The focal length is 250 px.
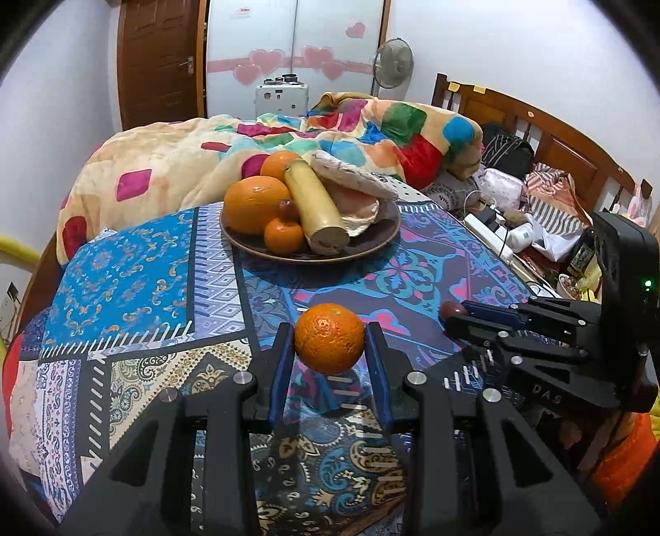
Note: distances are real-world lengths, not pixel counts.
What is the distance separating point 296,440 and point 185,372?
3.39 inches

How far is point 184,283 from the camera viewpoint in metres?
0.20

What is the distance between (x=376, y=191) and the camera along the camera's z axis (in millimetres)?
231

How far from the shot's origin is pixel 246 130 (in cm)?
81.2

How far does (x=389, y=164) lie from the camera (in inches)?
23.43

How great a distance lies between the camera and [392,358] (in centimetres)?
8.7

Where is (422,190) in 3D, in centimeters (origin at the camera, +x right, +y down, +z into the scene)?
(25.3, -20.8, 64.7)

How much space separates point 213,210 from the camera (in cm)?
29.2

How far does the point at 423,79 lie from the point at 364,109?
1196 millimetres

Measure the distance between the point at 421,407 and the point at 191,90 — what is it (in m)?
2.74

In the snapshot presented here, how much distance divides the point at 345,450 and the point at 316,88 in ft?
7.40

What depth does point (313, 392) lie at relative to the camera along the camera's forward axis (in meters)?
0.14

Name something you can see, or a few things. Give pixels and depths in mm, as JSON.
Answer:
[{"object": "plate", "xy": [363, 247], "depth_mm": 229}, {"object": "firm orange", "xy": [328, 343], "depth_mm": 106}]

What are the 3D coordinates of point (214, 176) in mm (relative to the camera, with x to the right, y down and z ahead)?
(-227, -176, 439)

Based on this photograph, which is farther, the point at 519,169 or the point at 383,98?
the point at 383,98

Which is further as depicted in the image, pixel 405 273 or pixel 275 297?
pixel 405 273

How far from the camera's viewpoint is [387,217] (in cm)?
26.9

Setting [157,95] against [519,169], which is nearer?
[519,169]
